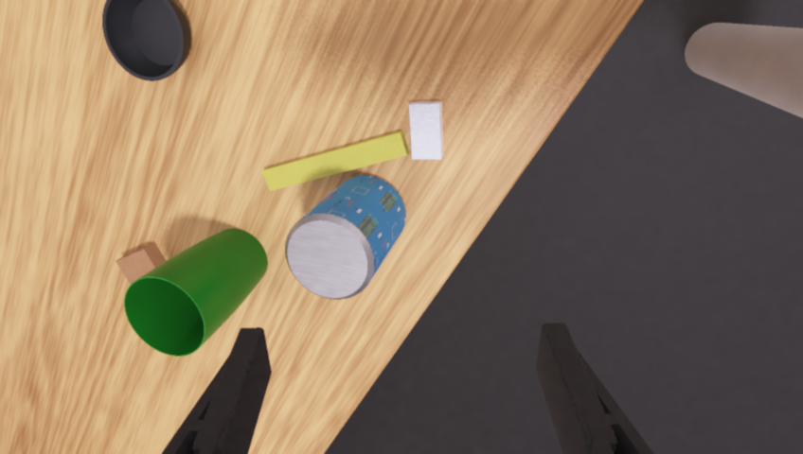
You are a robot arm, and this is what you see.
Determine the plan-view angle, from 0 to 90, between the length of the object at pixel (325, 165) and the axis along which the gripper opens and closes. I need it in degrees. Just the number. 17
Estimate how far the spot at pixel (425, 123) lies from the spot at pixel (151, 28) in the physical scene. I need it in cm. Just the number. 27
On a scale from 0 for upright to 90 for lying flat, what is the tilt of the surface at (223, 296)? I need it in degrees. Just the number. 1
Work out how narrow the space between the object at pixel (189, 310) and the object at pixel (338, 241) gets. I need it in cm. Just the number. 9
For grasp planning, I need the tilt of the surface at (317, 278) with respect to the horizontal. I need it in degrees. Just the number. 0
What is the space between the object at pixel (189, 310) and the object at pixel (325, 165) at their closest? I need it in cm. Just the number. 6
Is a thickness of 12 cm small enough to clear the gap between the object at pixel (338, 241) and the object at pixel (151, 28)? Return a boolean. True
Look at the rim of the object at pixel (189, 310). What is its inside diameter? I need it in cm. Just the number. 8
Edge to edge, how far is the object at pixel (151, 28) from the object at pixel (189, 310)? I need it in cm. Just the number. 15
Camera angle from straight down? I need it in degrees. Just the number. 27
